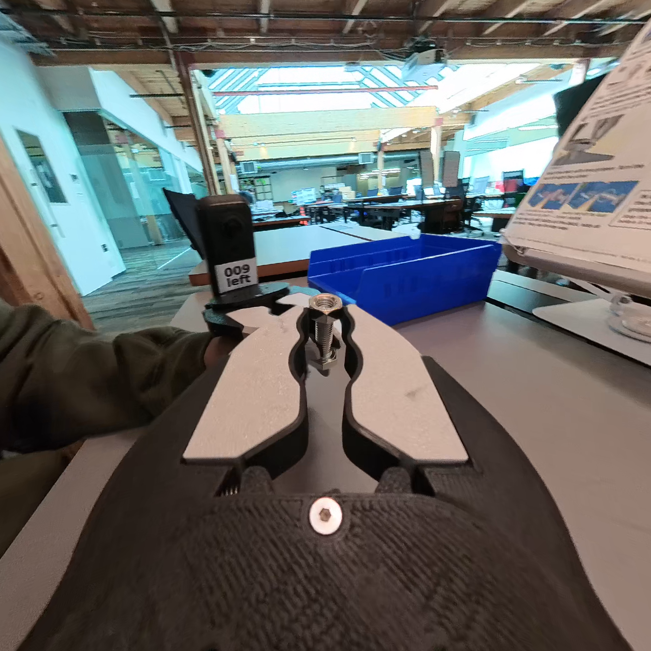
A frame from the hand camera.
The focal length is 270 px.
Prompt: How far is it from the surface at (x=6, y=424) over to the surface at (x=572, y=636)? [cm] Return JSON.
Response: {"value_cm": 41.7}

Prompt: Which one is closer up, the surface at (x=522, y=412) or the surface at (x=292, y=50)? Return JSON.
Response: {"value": "surface at (x=522, y=412)"}

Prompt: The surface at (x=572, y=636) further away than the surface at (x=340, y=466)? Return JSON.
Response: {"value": false}

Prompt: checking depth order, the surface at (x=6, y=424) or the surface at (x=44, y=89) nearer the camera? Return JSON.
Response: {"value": "surface at (x=6, y=424)"}

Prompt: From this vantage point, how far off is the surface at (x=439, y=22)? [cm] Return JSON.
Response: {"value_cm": 412.0}

